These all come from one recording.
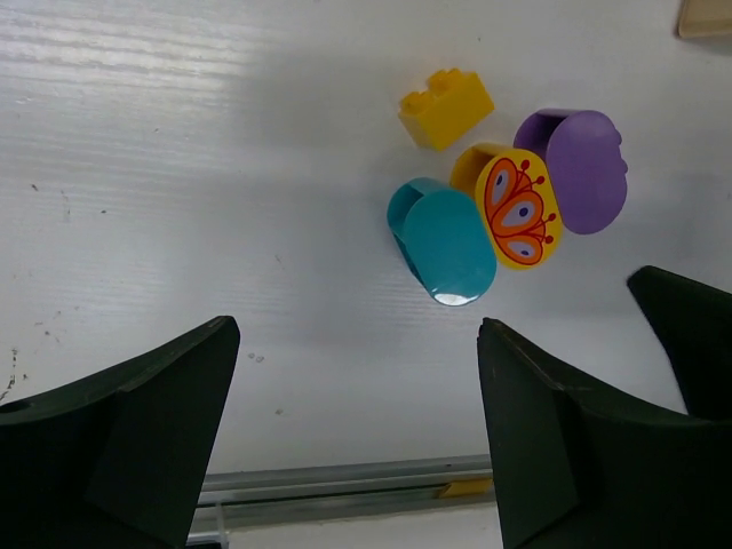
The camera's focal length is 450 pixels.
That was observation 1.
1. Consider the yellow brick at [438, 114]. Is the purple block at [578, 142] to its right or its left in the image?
right
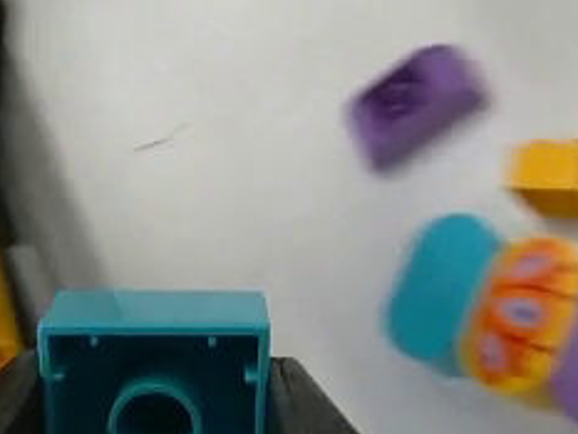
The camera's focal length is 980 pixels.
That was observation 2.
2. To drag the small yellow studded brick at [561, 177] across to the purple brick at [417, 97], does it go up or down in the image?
up
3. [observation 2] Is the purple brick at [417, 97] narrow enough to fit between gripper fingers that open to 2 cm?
no
